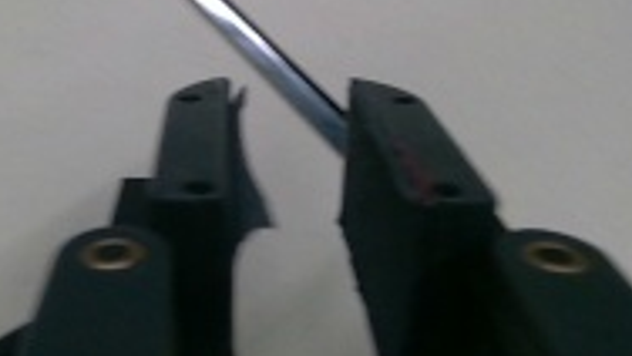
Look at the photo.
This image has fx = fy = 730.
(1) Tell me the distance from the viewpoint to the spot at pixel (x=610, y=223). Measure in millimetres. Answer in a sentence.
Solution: The range from the camera to the spot at pixel (x=610, y=223) is 154 millimetres.
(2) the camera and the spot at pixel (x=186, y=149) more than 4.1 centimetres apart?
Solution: Yes.
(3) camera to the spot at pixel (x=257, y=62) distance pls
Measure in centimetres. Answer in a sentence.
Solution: The spot at pixel (x=257, y=62) appears at a camera distance of 15.5 centimetres.
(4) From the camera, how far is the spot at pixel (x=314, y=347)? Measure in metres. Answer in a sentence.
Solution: In this image, the depth of the spot at pixel (x=314, y=347) is roughly 0.133 metres.
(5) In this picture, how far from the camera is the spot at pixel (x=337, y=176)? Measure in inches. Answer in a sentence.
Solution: From the lens, the spot at pixel (x=337, y=176) is about 5.8 inches away.
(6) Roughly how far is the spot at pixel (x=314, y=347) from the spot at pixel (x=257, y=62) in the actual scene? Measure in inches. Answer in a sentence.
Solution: The real-world distance between the spot at pixel (x=314, y=347) and the spot at pixel (x=257, y=62) is approximately 2.4 inches.
